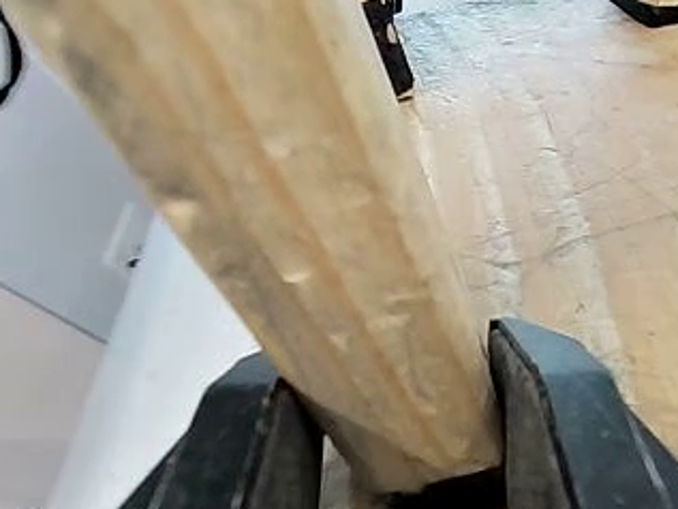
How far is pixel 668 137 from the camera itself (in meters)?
0.158

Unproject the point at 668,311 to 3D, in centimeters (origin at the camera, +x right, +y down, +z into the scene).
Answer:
(5.9, 1.0, 11.2)

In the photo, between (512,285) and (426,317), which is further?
(512,285)

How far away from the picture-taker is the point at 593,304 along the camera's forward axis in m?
0.120

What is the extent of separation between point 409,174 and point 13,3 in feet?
0.123

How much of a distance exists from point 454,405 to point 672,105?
0.133 m

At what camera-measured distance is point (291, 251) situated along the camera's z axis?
6.5cm

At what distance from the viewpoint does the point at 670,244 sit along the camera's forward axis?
0.126 metres

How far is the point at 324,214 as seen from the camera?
64 mm

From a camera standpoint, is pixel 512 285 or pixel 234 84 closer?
pixel 234 84

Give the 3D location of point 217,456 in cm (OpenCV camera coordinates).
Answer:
(-1.2, 2.1, 6.6)

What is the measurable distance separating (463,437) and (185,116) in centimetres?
5.0

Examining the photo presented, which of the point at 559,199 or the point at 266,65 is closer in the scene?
the point at 266,65

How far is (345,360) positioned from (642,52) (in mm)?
184

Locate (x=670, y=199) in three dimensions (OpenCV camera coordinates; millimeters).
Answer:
(72, -12, 138)

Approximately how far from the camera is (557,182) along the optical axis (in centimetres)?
15.9

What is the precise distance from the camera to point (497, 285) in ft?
0.445

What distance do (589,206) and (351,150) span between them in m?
0.099

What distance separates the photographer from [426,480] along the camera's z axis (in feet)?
0.273

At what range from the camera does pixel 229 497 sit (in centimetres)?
6.1
